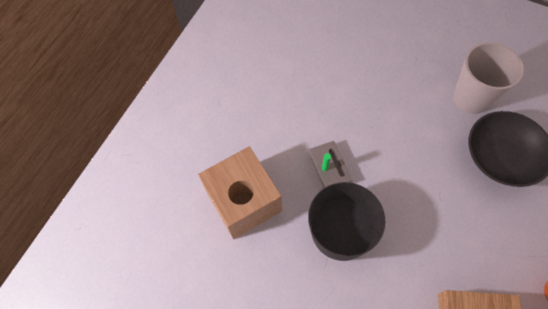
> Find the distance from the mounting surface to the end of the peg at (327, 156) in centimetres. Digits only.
4
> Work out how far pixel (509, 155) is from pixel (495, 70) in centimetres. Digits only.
11
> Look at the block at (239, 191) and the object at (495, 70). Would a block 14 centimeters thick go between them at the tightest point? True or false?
true
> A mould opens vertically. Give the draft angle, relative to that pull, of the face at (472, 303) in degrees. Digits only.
90
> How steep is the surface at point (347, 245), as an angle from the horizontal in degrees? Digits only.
0
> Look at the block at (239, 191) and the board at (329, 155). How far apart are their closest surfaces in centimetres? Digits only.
6
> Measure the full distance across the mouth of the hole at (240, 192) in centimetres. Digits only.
3
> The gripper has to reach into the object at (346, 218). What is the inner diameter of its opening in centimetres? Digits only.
9
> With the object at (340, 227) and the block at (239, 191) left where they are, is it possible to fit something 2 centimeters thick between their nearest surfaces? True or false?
true
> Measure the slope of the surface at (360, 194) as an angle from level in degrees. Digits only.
84
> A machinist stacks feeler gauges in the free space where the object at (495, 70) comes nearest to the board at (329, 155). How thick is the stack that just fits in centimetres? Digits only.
18
